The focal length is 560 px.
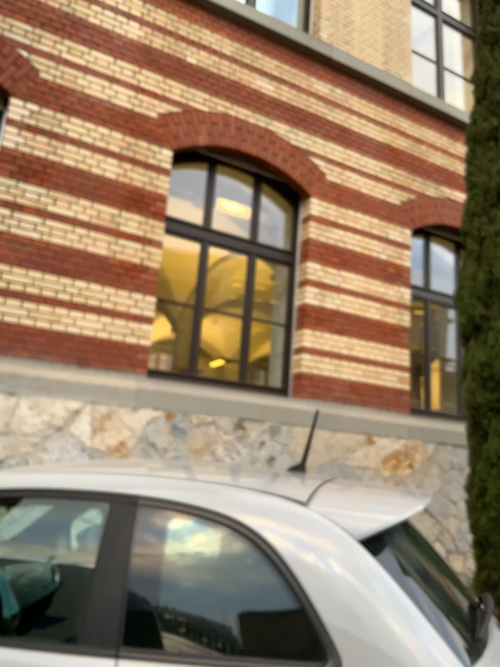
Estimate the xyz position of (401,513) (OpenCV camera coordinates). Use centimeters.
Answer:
(41, 51, 153)

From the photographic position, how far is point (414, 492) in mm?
1653

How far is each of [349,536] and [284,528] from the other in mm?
168

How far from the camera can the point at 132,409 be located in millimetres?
4969

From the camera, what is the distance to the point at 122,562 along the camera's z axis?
1488 millimetres

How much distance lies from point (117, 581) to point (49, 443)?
11.0ft

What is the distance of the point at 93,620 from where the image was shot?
1.43 metres

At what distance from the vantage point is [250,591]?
6.98 feet

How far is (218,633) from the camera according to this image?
2.17 meters

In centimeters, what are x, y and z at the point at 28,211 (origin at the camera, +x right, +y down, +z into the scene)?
(-195, -102, 498)

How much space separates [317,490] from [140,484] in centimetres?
51

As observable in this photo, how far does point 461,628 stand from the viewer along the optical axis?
1.52 metres

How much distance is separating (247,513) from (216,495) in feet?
0.37

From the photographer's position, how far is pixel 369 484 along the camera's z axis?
1.68 m

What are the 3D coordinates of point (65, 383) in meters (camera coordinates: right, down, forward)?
(-1.54, 0.48, 4.74)

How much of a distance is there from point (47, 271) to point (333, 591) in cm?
423

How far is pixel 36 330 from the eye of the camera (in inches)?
187
